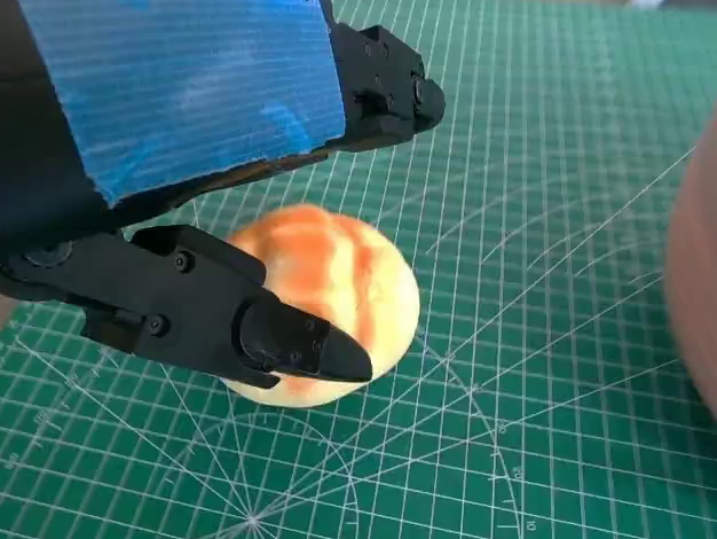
Input: What's the depth to the spot at column 213, row 427? Measure in metres.
Output: 0.161 meters
Input: Who's closer to the camera, the spot at column 229, row 465 or the spot at column 682, row 166?
Output: the spot at column 229, row 465
Input: Pick the farther one: the spot at column 368, row 268 or the spot at column 477, row 226.
Output: the spot at column 477, row 226
Input: Camera-to-spot at column 477, row 151 range? Measure in metres.
Output: 0.235 meters
Input: Estimate the camera's range to the spot at column 352, row 178. Measure in metres.
Output: 0.226 meters
